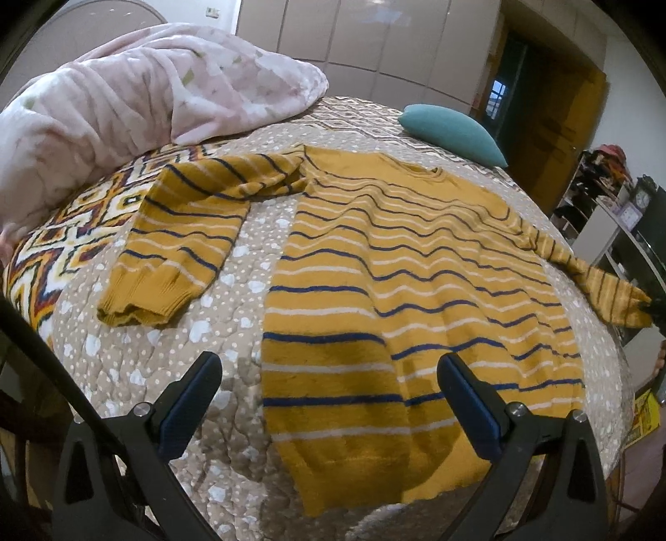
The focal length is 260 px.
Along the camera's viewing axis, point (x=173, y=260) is 6.9 inches out.
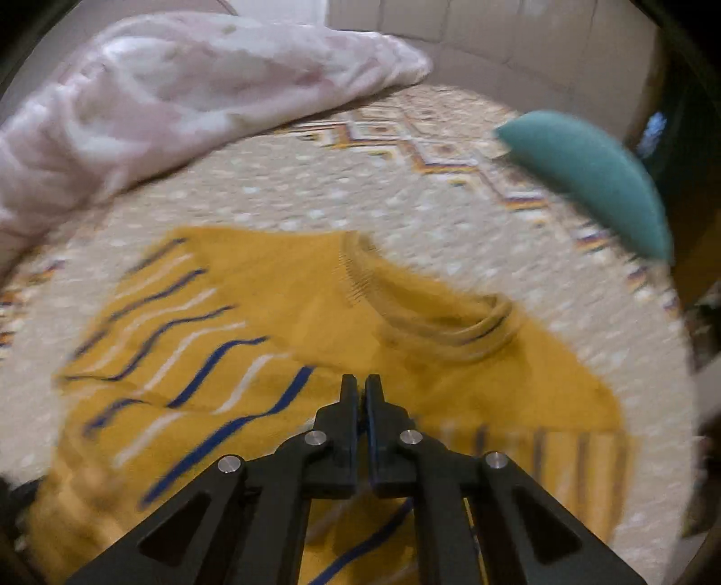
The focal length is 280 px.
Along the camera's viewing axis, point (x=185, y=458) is 3.9 inches out.
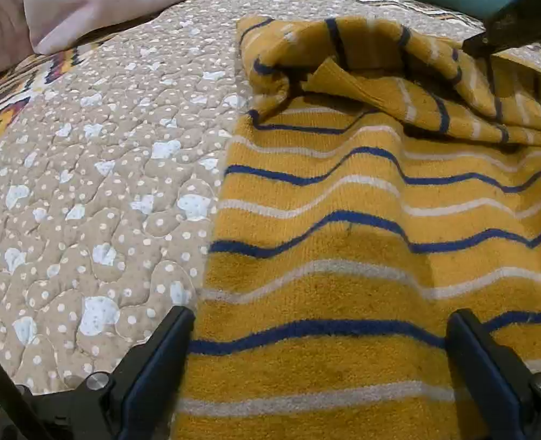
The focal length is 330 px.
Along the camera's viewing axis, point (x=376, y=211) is 4.4 inches out.
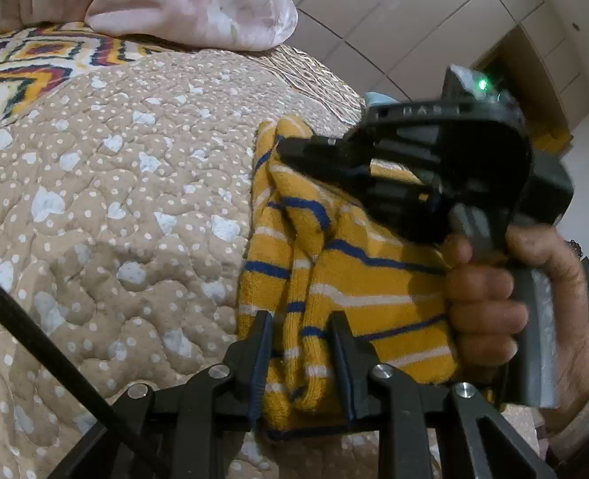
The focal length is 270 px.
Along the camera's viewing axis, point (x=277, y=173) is 6.2 inches out.
